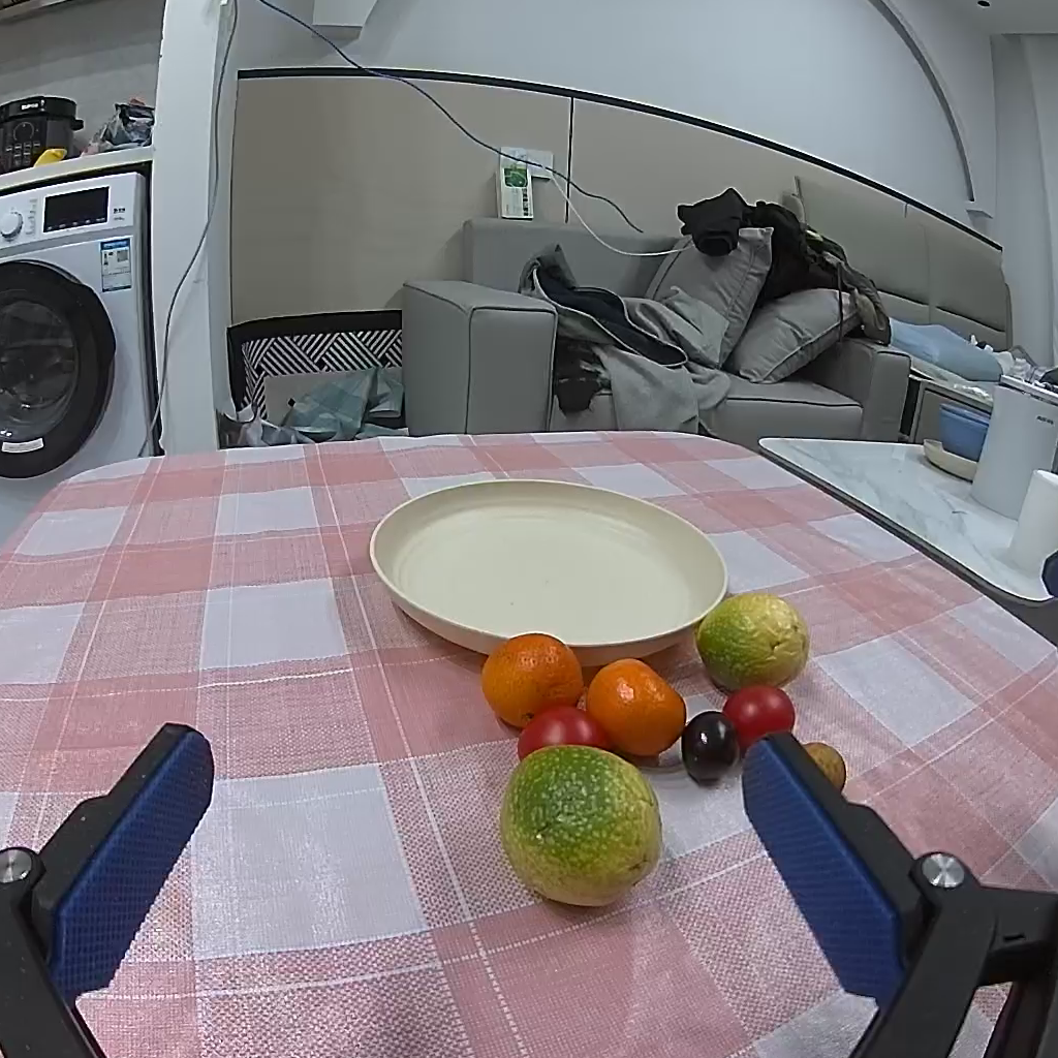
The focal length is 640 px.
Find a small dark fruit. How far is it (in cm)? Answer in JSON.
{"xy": [708, 740], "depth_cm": 21.8}
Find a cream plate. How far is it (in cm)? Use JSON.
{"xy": [484, 563], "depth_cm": 37.2}
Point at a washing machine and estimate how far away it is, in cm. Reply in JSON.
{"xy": [30, 283], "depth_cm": 97.9}
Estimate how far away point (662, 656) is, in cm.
30.0
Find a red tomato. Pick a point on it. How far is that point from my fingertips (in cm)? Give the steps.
Where the fingertips would meet: at (474, 711), depth: about 13.1 cm
Red tomato: at (564, 726), depth: about 21.6 cm
Ahead = object depth - fingertip depth = 21.6 - 13.1 = 8.5 cm
Right of the fingertips: about 3.1 cm
Down from the fingertips: about 2.9 cm
Total distance = sqrt(ahead^2 + right^2 + down^2) = sqrt(8.5^2 + 3.1^2 + 2.9^2) = 9.5 cm
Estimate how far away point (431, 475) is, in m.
0.517
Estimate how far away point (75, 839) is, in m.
0.068
